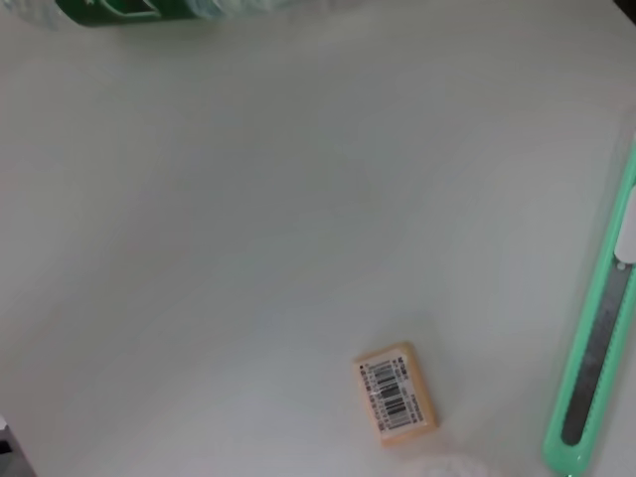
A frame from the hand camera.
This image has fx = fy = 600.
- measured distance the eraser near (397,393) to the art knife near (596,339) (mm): 70
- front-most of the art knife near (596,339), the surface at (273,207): art knife near (596,339)
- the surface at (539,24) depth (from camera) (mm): 235
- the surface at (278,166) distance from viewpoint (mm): 248
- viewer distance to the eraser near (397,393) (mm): 215
